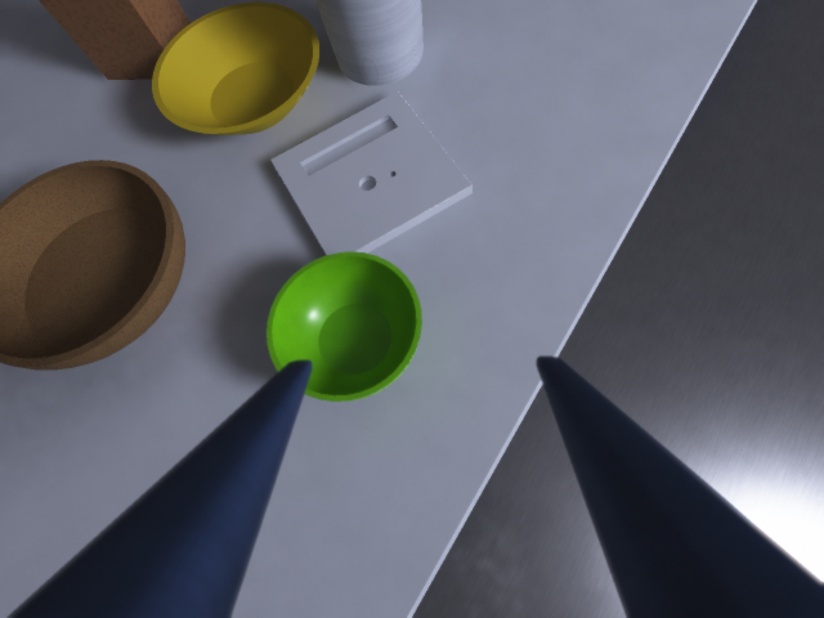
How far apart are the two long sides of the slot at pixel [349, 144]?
0.5 in
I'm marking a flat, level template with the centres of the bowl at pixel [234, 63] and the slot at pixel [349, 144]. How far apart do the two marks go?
3.8 in
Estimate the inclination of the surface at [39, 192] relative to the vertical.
6 deg
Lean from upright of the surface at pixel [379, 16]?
1 deg
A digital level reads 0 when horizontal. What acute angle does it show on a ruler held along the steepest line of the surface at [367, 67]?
87 deg
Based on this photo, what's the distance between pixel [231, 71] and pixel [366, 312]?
9.1 in
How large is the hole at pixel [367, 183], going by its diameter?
0.4 in
